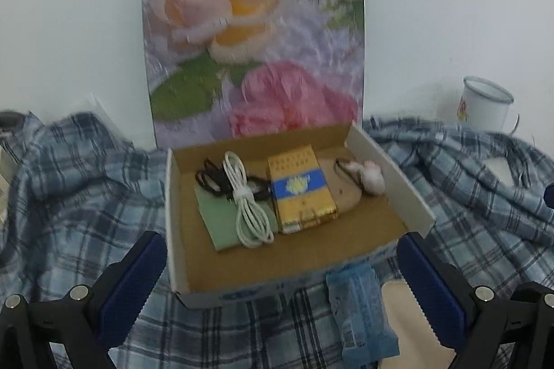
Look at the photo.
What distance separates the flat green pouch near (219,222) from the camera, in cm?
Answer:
26.8 centimeters.
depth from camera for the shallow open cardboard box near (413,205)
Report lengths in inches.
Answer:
10.4 inches.
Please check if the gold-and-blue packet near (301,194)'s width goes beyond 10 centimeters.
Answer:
No.
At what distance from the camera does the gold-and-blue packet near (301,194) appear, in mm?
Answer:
272 millimeters.
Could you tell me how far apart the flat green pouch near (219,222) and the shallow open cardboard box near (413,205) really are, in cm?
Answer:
20.1 centimeters.
